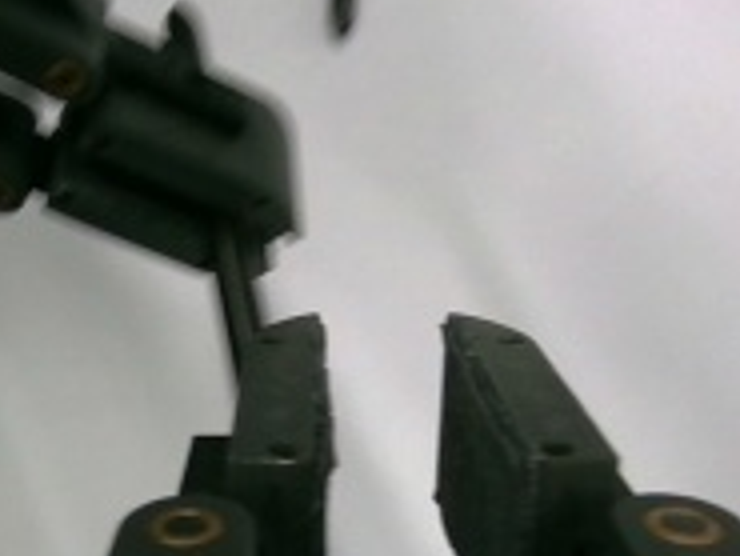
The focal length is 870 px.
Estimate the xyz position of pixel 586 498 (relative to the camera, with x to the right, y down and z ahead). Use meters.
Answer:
(0.017, 0.018, 0.071)

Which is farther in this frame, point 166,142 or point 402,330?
point 402,330

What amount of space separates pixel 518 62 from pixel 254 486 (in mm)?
184

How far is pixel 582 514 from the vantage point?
0.071 meters

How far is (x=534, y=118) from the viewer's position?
225mm

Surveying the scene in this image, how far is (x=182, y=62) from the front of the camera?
0.133 metres

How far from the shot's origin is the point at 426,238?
21.8 centimetres

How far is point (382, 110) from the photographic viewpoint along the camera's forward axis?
0.233 metres

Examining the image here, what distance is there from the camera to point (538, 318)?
0.206m

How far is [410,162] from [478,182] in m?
0.018

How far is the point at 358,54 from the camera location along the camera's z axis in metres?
0.240

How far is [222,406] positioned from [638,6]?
14.7cm

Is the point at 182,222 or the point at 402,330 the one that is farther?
the point at 402,330

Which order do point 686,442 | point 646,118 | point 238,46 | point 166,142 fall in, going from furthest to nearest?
point 238,46
point 646,118
point 686,442
point 166,142

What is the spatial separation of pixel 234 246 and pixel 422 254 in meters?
0.081

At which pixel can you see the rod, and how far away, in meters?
(238, 286), 0.140 meters

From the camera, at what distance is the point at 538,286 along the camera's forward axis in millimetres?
209

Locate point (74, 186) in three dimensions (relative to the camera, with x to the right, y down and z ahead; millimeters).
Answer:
(-45, -14, 131)
